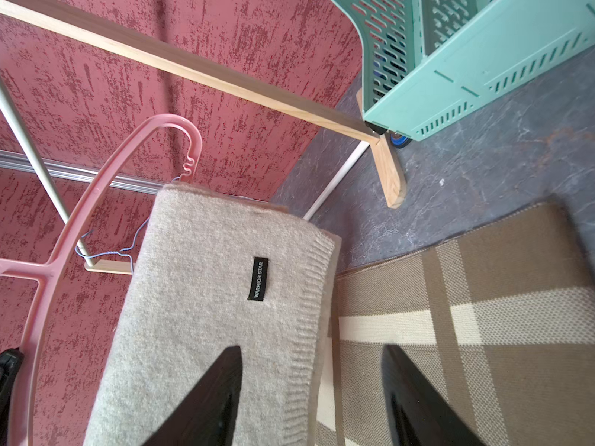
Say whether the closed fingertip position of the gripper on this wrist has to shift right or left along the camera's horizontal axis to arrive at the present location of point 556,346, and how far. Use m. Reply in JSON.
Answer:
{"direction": "right", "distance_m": 0.168}

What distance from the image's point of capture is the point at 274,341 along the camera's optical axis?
11.63 inches

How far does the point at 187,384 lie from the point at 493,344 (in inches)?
11.37

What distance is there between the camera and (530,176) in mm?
195

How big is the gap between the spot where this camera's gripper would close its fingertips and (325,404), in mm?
377

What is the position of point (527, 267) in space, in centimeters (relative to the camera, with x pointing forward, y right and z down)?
(18.1, 17.3, 3.1)

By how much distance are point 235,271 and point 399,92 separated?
0.819ft

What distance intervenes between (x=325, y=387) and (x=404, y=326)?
0.20 metres

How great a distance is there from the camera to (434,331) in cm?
24.5

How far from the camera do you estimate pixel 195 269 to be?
295 mm

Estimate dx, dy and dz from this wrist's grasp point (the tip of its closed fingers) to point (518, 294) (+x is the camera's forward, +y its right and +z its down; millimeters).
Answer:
(89, 164, 2)

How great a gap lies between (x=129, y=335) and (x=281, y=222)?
7.85 inches

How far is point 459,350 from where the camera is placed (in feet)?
0.72

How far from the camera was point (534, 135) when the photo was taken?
0.20 meters

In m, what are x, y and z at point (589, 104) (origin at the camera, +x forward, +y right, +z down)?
(0.168, 0.208, -0.078)

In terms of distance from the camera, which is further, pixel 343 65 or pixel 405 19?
pixel 343 65

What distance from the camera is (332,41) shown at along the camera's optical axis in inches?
17.58

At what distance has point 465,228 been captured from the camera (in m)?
0.24

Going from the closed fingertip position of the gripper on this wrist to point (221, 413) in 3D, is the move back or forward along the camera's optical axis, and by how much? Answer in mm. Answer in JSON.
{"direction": "back", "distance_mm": 17}

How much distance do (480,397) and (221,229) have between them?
11.55 inches

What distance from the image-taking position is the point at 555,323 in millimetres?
162

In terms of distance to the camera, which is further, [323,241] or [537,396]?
[323,241]

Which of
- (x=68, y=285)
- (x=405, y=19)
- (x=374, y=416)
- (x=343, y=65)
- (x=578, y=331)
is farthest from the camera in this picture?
(x=68, y=285)

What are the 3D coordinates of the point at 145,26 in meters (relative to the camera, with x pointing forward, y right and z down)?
(0.426, -0.255, -0.308)

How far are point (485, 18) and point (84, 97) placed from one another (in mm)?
706

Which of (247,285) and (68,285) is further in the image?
(68,285)

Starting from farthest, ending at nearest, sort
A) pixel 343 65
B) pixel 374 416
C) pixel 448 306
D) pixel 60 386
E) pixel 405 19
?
pixel 60 386
pixel 343 65
pixel 405 19
pixel 374 416
pixel 448 306
